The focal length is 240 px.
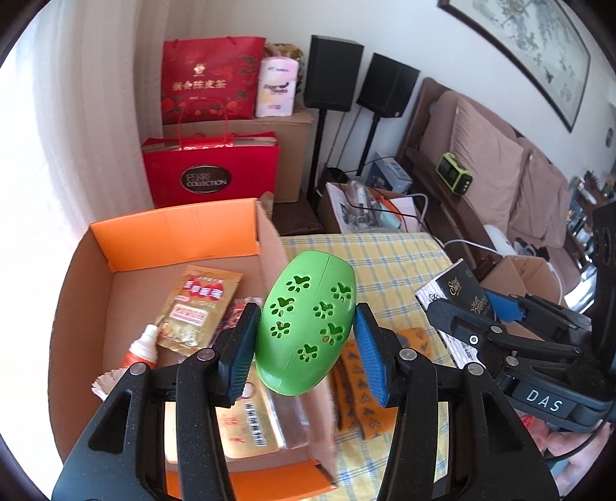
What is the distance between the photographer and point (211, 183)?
491 mm

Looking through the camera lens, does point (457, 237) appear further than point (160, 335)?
Yes

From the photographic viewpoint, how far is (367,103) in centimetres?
71.5

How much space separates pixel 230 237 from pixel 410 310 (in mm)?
275

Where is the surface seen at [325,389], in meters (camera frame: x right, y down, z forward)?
(0.014, 0.102, 0.150)

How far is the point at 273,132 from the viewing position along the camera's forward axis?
20.19 inches

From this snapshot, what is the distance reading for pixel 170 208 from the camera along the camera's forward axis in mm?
243

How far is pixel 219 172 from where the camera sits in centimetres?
47.7

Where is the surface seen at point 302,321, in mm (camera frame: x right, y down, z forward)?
(-2, 31, 99)

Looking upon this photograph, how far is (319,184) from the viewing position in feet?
3.024

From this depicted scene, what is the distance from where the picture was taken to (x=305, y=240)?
37.3cm

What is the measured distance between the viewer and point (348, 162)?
3.296 feet

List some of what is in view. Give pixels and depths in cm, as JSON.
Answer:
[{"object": "green egg-shaped case", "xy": [306, 322], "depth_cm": 9.9}, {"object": "orange box", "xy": [173, 235], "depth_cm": 26.7}]

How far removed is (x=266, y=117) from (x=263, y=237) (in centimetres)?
40.4

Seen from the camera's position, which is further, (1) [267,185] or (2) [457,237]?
(2) [457,237]

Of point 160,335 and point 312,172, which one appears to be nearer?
point 160,335

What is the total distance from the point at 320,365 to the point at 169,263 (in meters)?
0.284

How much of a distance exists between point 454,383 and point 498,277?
0.484 m
